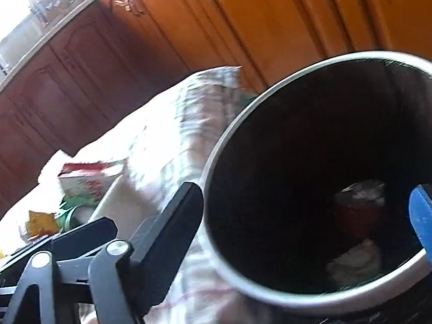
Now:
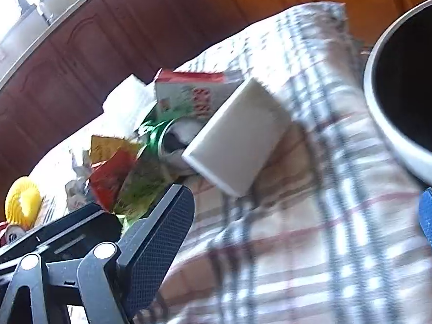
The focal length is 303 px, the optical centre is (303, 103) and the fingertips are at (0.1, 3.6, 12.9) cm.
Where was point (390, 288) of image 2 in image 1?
out of view
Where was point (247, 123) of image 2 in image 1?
[119, 216]
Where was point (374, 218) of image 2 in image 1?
[191, 309]
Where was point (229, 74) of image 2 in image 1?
[116, 164]
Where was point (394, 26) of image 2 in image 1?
[245, 113]
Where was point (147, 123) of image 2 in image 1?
[62, 205]
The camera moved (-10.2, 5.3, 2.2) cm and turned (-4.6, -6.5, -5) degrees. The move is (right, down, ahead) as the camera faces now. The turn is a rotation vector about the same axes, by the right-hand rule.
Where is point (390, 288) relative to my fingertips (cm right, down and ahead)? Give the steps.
Same point in image 1: out of view, so can't triangulate
Depth ≈ 11.8 cm
Right of the camera ≈ 4.0 cm
Down from the camera ≈ 8.6 cm
Offset = (right, down, depth) - fingertips = (4.0, 8.6, 11.8) - (0.1, 3.6, 12.9) = (3.9, 5.0, -1.1) cm
Between the fingers? no
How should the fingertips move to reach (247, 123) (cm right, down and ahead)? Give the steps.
Same point in image 1: (119, 216)
Lens distortion: too large to triangulate
Depth ≈ 21.5 cm
Right of the camera = (x - centre x) · depth / focal length = (247 - 303) · 21.5 / 303 = -4.0 cm
Down from the camera = (y - centre y) · depth / focal length = (123 - 103) · 21.5 / 303 = 1.4 cm
Offset = (right, down, depth) - fingertips = (-4.0, 1.4, 21.5) - (0.1, 3.6, 12.9) = (-4.1, -2.2, 8.6) cm
Between the fingers? no
